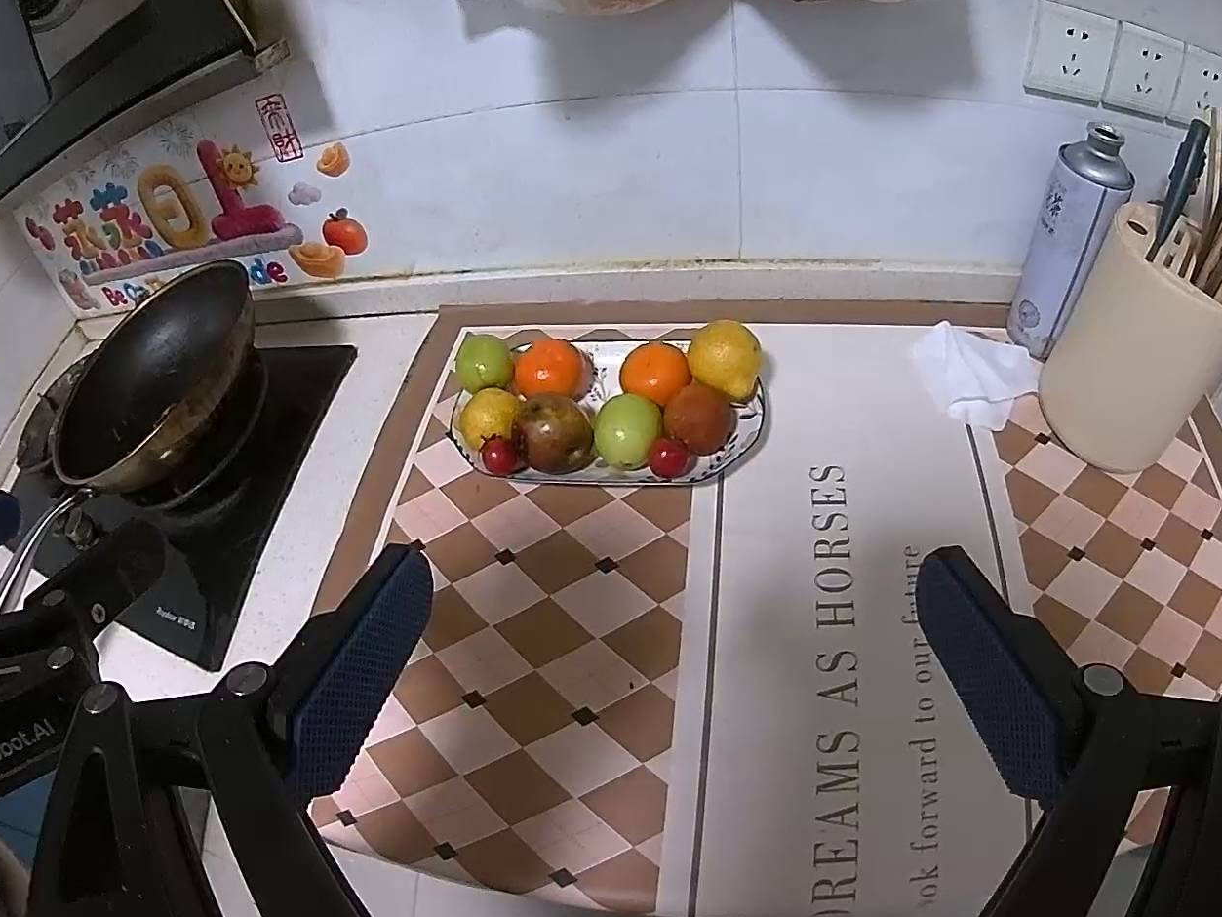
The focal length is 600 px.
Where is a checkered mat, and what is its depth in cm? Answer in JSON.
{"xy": [540, 625], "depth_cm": 41.3}
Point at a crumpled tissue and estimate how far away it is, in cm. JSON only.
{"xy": [974, 372], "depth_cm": 52.3}
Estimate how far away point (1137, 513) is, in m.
0.41
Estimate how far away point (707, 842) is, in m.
0.30
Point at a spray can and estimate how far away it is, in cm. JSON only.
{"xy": [1072, 240], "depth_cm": 44.4}
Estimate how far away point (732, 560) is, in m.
0.44
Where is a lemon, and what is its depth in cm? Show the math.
Pixel: (726, 357)
Edges: (692, 338), (758, 376)
Size in pixels = √((758 - 692)² + (376 - 338)²) = 76 px
Physical size ≈ 6.2 cm
Distance = focal length × physical size / size in pixels = 600 × 6.2 / 76 = 48.9 cm
